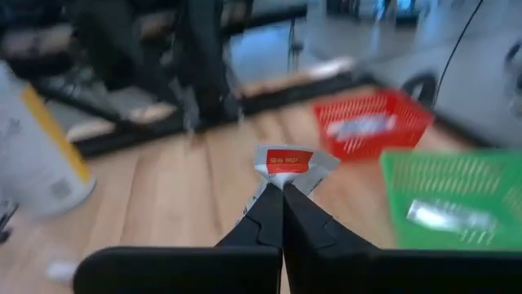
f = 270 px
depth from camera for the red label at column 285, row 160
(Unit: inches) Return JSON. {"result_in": 4.3}
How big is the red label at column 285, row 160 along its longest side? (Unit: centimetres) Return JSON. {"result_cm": 1.8}
